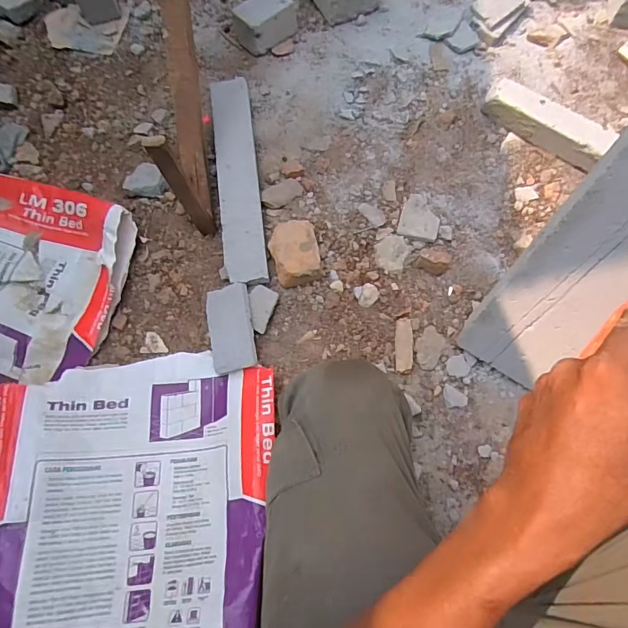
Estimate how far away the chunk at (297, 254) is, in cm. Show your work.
Opposite edges: (287, 221), (302, 285)
True span ≈ 11.7 cm
Span in the image = √((302 - 287)² + (285 - 221)²) = 66 px
Focal length ≈ 440 px
Depth = focal length · true span / span in the image = 440 · 11.7 / 66 = 78.0 cm
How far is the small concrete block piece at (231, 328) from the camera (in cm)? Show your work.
Opposite edges: (224, 287), (237, 370)
True span ≈ 14.3 cm
Span in the image = √((237 - 224)² + (370 - 287)²) = 84 px
Depth = focal length · true span / span in the image = 440 · 14.3 / 84 = 74.9 cm
